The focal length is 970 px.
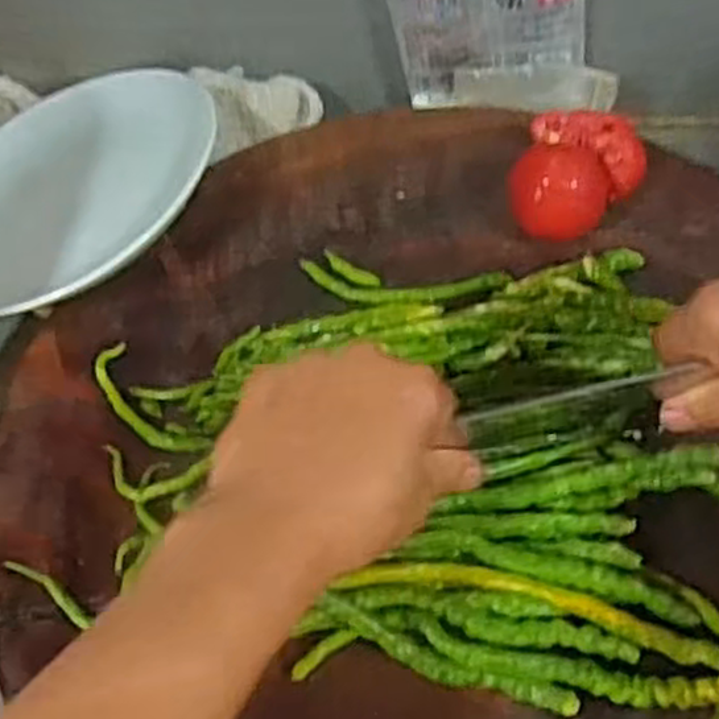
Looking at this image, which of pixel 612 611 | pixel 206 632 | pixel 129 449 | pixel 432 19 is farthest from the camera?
pixel 432 19

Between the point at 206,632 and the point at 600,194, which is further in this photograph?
the point at 600,194

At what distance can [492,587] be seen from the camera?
42.4 cm

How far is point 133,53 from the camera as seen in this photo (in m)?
0.584

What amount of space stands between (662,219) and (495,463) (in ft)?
0.600

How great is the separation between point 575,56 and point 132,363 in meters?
0.300

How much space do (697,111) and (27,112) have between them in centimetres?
41.2

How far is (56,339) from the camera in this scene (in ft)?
1.659

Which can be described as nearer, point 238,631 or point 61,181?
point 238,631

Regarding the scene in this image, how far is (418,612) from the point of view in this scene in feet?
1.348

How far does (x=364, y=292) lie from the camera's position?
1.677 feet

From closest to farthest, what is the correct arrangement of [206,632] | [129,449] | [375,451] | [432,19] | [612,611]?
[206,632], [375,451], [612,611], [129,449], [432,19]

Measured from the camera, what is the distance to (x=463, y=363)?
0.475 m

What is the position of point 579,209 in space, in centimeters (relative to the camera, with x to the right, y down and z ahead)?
(11.3, -7.7, 49.6)

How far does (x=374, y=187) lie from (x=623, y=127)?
13.9cm

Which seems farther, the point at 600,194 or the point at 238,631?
the point at 600,194

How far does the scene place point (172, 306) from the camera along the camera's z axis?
512 millimetres

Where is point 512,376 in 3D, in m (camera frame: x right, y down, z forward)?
(0.076, 0.009, 0.480)

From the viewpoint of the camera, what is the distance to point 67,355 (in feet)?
1.642

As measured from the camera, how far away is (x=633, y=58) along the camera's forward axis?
23.25 inches

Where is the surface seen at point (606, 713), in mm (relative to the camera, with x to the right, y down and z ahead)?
(104, 149, 402)

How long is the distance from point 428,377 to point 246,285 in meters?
0.194
